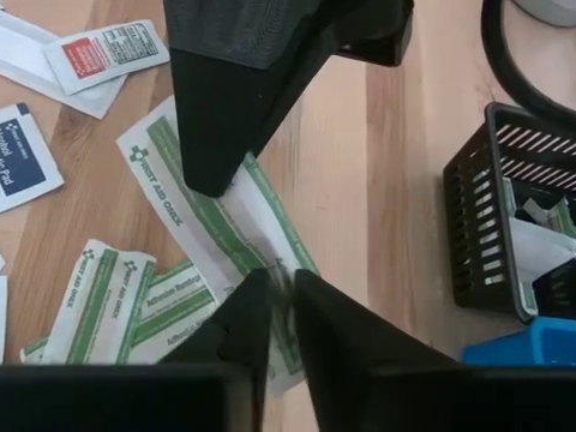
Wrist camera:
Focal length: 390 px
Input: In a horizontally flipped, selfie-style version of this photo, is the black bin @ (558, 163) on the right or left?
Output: left
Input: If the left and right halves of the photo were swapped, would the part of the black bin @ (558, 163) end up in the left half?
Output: yes
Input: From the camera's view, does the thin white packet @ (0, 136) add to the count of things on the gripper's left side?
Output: yes
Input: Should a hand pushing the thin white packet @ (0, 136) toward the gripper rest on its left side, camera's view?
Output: yes
